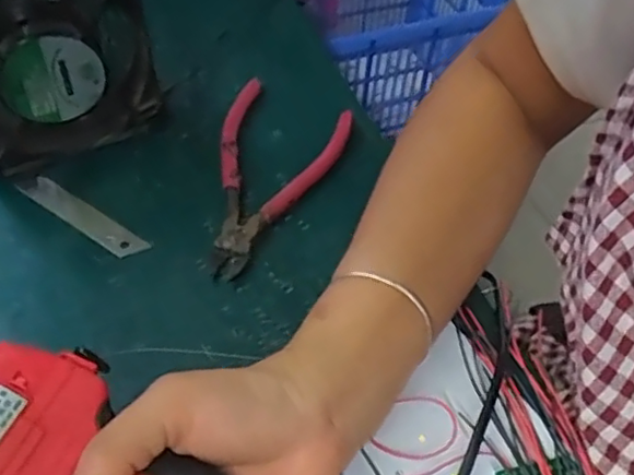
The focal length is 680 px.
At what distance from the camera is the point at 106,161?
45.5 centimetres

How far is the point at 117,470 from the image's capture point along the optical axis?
23.7 cm

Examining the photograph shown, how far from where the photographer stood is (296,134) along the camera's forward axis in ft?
1.580

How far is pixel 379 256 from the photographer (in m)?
0.324

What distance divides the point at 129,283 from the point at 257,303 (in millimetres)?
75

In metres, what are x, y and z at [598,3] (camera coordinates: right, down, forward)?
(0.126, -0.104, 0.304)

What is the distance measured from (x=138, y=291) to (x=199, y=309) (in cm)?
3.8

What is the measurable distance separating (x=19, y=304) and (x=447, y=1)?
54.52 inches

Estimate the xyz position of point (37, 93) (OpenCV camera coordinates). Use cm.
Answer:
(-16.7, -8.6, 40.5)

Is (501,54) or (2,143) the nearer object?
(501,54)

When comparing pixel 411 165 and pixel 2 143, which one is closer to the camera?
pixel 411 165

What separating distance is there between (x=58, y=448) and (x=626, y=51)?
0.297 meters

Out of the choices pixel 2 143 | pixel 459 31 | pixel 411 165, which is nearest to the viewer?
pixel 411 165

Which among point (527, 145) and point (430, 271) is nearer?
point (430, 271)

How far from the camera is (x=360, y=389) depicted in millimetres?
288

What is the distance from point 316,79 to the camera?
63.7 cm

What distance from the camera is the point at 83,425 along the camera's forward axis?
260 millimetres

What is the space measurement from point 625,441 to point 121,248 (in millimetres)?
286

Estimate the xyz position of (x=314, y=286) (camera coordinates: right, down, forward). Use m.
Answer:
(-0.002, 0.029, 0.393)

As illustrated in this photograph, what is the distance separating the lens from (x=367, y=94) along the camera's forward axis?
44.01 inches

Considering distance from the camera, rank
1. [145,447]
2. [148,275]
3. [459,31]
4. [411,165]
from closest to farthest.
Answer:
[145,447] < [411,165] < [148,275] < [459,31]

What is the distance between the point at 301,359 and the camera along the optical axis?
11.27 inches

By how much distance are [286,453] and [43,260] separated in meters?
0.212
